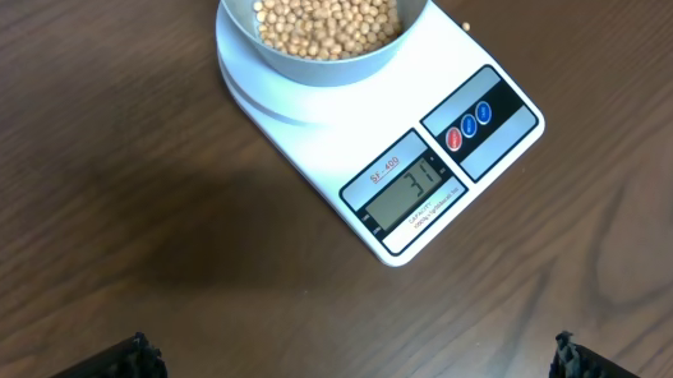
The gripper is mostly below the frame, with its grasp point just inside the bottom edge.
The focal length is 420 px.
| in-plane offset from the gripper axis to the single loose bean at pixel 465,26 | Right: 8.1 cm, up: 6.6 cm. |
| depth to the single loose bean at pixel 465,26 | 31.5 cm. |
